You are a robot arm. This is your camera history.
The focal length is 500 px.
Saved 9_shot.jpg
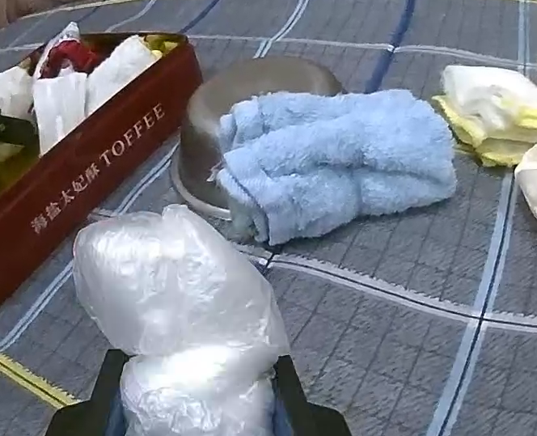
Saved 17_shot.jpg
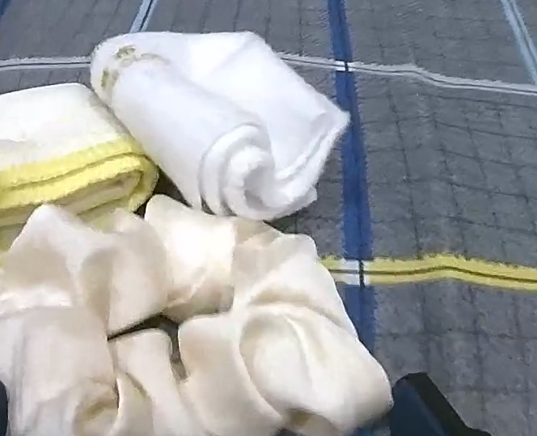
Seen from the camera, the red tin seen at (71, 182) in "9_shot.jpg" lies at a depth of 28.0 centimetres.
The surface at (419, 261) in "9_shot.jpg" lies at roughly 22.4 centimetres from the camera.
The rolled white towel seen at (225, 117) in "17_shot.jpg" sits 13.0 centimetres from the camera.
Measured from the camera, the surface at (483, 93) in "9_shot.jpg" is 25.2 centimetres away.
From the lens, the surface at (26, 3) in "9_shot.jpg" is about 71.1 centimetres away.
